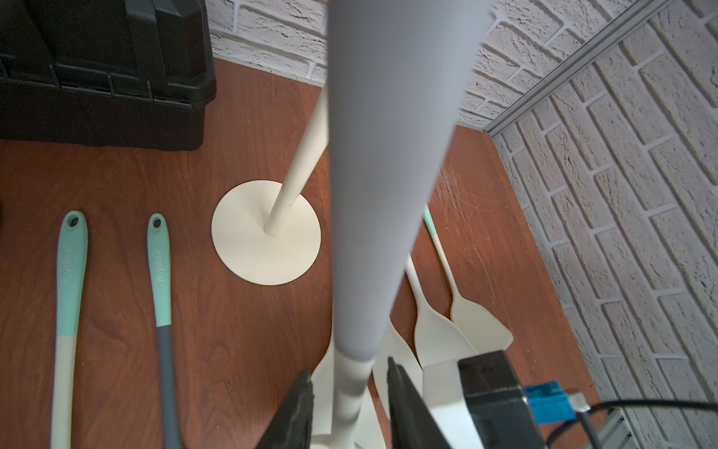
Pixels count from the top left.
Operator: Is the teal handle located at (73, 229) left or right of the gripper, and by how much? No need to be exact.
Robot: 27 centimetres to the left to line up with the teal handle located at (73, 229).
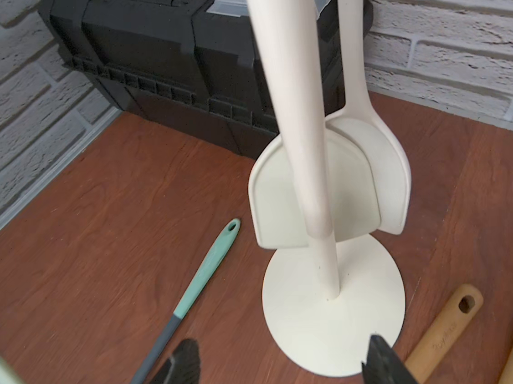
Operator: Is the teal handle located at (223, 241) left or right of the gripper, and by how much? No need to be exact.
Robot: 7 centimetres to the left to line up with the teal handle located at (223, 241).
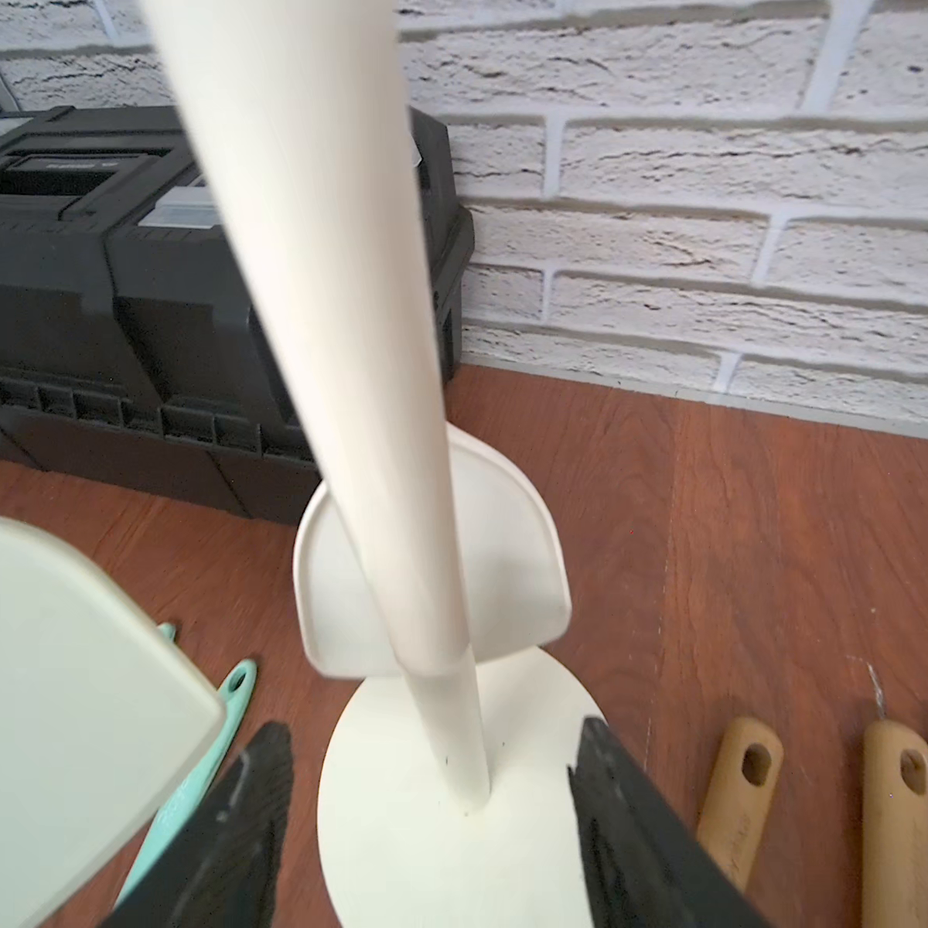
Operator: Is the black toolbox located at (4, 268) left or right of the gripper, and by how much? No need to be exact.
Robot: 21 centimetres to the left to line up with the black toolbox located at (4, 268).
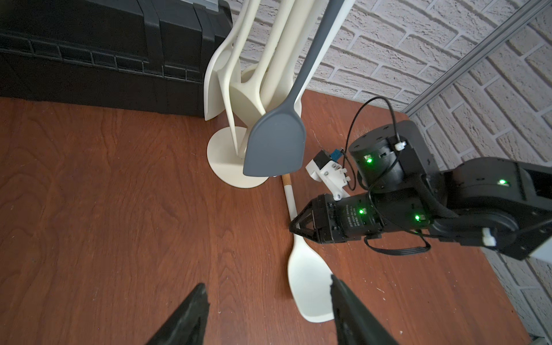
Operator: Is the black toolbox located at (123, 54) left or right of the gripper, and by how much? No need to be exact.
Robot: 21 centimetres to the left to line up with the black toolbox located at (123, 54).
